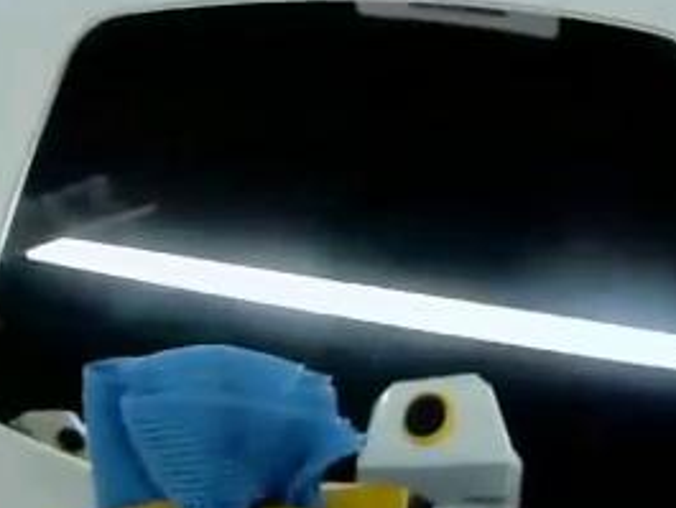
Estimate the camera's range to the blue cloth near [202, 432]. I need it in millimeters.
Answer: roughly 99 millimeters
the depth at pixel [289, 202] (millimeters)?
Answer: roughly 149 millimeters
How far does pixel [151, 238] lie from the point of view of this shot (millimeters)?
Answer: roughly 153 millimeters
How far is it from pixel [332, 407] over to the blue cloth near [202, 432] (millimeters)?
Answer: roughly 29 millimeters
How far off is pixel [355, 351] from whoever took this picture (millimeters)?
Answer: roughly 134 millimeters
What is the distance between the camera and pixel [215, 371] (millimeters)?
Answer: roughly 106 millimeters
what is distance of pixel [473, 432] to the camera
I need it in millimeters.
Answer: roughly 120 millimeters
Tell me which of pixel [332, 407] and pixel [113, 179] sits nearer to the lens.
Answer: pixel [332, 407]
